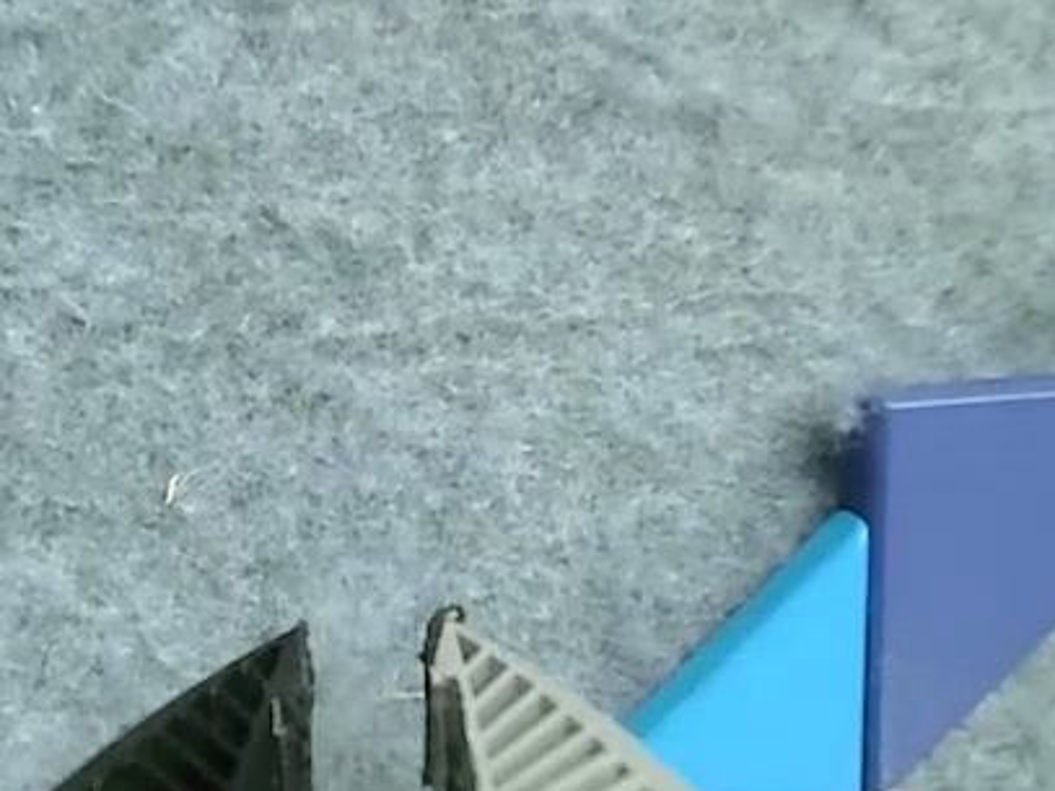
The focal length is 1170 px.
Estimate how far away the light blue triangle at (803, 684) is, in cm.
12.9
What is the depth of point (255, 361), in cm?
13.4
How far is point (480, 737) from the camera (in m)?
0.102
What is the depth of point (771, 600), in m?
0.133
